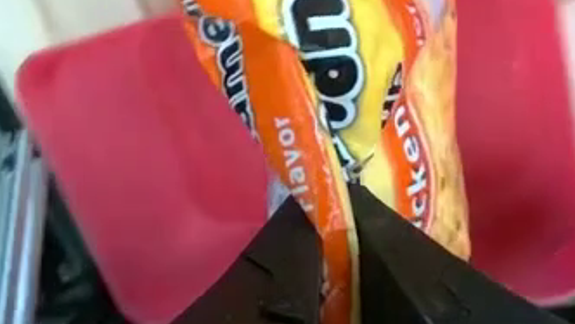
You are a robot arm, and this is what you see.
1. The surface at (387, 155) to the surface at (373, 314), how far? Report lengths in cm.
3.3 centimeters.
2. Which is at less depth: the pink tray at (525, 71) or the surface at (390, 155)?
The surface at (390, 155).
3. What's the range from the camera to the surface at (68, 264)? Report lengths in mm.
316 millimeters.
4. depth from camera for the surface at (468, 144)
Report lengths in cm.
20.2 centimeters.
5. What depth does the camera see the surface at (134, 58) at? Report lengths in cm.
20.9 centimeters.
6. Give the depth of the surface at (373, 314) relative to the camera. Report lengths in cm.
7.9 centimeters.
